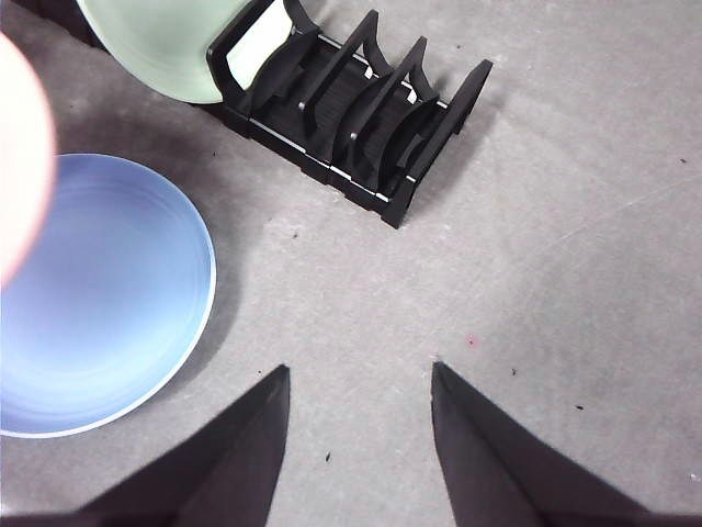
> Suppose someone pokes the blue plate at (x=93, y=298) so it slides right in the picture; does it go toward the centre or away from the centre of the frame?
Toward the centre.
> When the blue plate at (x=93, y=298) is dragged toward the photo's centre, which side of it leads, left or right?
Right.
